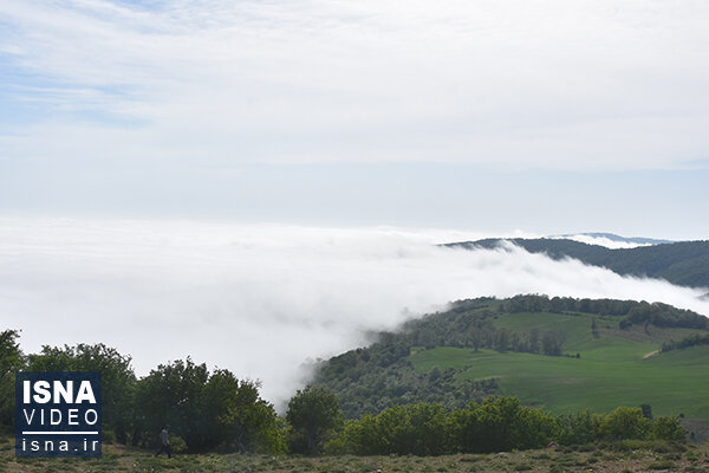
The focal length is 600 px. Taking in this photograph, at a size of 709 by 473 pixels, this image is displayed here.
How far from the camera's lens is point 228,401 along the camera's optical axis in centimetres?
5675

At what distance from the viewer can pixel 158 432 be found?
64750 millimetres

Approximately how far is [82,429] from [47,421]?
11.8 ft

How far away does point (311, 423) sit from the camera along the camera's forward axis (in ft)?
248

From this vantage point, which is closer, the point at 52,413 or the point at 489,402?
the point at 52,413

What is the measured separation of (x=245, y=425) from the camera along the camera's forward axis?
57188 mm

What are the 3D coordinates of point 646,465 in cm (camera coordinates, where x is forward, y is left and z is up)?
(4000, -1943, -1519)

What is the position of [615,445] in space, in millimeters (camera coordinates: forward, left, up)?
(49188, -21281, -17035)

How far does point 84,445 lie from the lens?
5428 cm

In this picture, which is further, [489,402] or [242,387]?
[489,402]

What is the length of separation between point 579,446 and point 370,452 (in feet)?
79.3

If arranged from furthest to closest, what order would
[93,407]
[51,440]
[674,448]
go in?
[93,407] > [51,440] > [674,448]

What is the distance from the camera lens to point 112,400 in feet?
224

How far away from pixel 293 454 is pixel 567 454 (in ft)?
103

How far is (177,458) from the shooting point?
164 feet

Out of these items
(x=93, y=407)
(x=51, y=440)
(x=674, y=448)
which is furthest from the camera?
(x=93, y=407)

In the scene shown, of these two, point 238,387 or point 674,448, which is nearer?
point 674,448

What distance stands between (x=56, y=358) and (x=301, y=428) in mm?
31523

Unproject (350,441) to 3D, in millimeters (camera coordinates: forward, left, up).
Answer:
(70625, 485, -24043)

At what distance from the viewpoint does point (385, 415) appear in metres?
74.9

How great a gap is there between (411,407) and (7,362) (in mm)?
47623

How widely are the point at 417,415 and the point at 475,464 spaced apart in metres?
26.9

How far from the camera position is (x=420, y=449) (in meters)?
67.6
